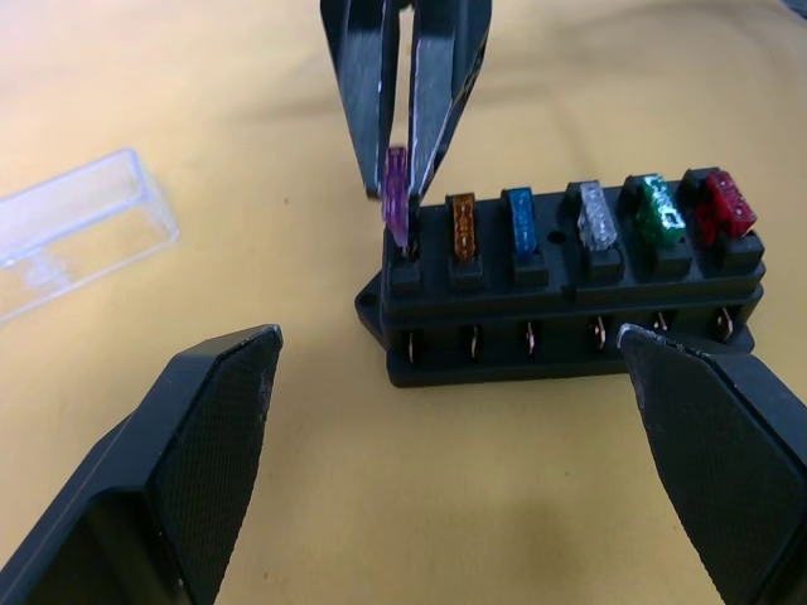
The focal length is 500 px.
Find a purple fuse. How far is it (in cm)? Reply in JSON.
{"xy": [397, 209], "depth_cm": 10.1}
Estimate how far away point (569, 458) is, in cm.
11.9
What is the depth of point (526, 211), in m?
0.12
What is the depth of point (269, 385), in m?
0.10
